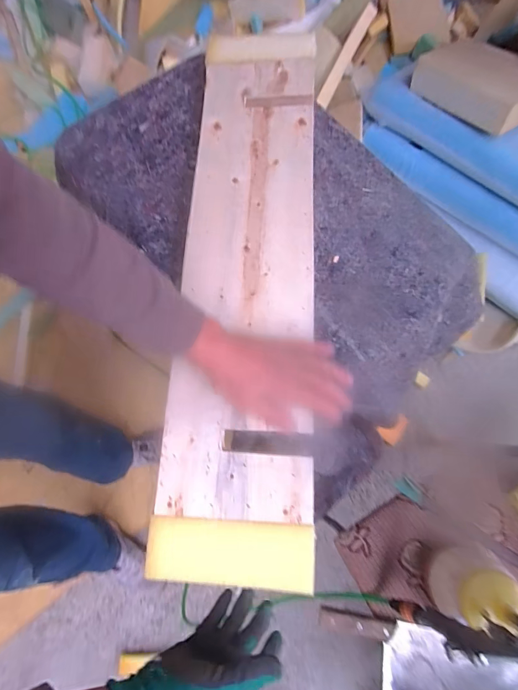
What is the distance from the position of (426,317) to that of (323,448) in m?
0.37

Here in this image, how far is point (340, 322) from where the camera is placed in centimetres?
52.1

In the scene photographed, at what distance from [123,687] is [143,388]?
888 mm

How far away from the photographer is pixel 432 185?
1.06 meters

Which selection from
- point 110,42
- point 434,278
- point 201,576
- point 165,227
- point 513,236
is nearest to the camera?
point 201,576

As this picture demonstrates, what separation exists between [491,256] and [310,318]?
0.85 meters

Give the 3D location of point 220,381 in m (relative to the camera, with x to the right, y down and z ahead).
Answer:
(-0.044, 0.041, 0.394)

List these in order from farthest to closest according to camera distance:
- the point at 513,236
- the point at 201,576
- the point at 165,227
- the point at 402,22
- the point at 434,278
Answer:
the point at 402,22 > the point at 513,236 > the point at 165,227 > the point at 434,278 > the point at 201,576

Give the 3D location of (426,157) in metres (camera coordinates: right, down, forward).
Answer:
(0.508, -0.570, 1.045)

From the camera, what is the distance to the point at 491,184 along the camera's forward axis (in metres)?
0.96

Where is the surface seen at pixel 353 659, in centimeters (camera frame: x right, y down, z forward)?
(24.7, 81.9, 89.5)

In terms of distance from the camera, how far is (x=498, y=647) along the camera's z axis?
14.67 inches

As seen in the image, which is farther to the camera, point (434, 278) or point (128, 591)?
point (128, 591)

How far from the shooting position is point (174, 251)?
0.58m

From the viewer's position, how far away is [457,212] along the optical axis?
1.04 m

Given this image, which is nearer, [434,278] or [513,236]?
[434,278]

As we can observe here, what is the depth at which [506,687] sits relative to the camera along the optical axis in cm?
53.2

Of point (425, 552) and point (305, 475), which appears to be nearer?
point (305, 475)

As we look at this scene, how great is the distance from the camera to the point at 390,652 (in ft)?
1.81

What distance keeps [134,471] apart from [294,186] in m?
0.91

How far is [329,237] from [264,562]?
477mm

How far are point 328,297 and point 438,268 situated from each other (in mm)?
173

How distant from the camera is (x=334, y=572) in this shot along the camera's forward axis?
96.0 cm
